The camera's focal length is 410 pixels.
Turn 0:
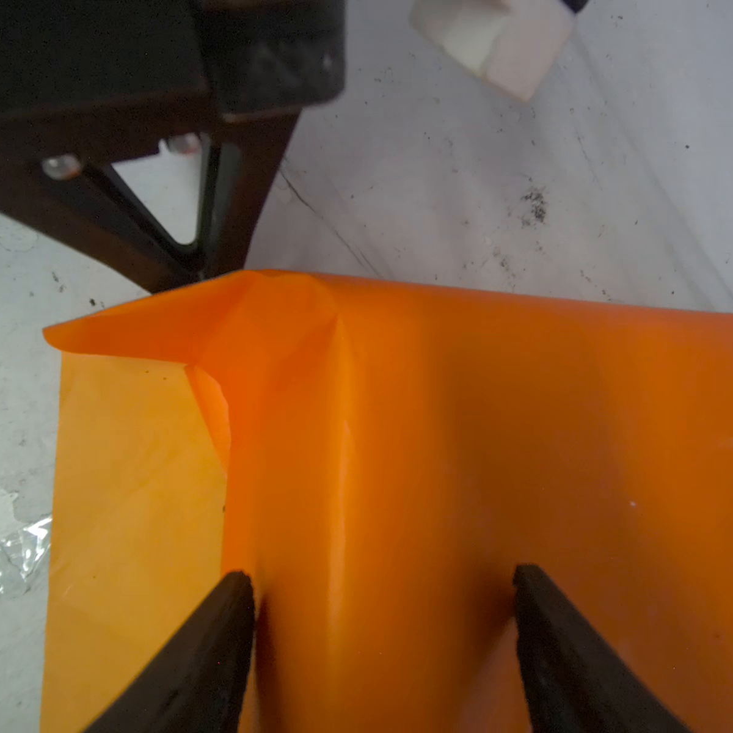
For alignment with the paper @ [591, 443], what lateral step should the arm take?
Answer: 5.6 centimetres right
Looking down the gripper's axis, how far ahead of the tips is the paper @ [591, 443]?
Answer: About 2.2 centimetres
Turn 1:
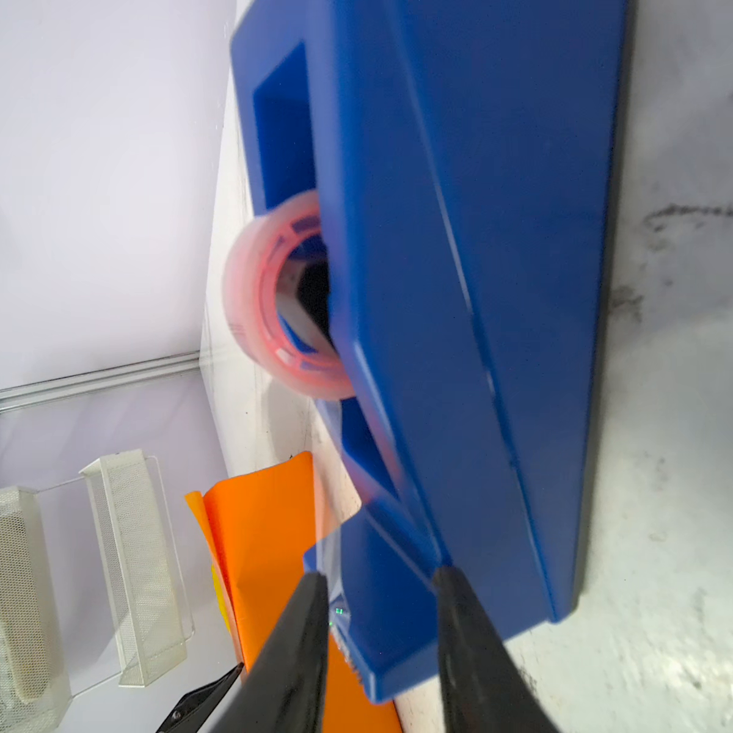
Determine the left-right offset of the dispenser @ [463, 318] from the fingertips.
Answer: 1.7 centimetres right
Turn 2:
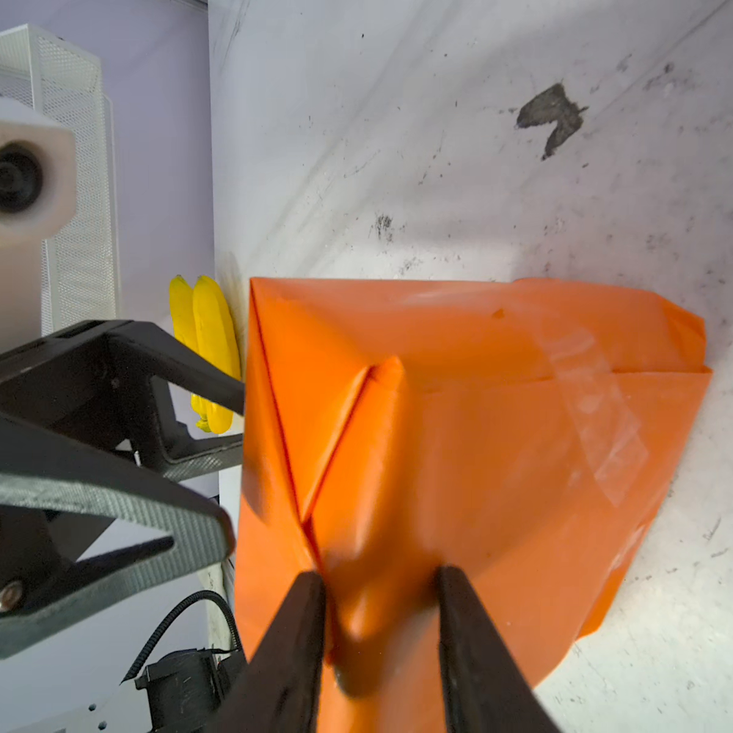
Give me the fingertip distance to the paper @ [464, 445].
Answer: About 4.1 centimetres
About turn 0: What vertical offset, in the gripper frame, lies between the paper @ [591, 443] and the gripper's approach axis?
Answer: 2.1 centimetres up
